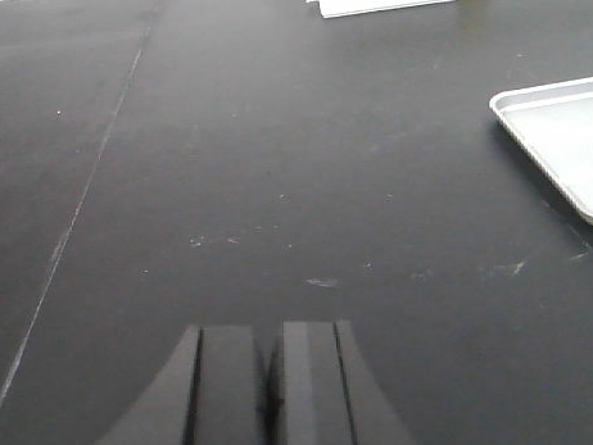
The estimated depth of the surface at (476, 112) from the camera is 17 inches.
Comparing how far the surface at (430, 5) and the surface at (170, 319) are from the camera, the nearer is the surface at (170, 319).
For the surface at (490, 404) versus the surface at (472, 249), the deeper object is the surface at (472, 249).
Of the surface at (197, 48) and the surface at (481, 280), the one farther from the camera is the surface at (197, 48).
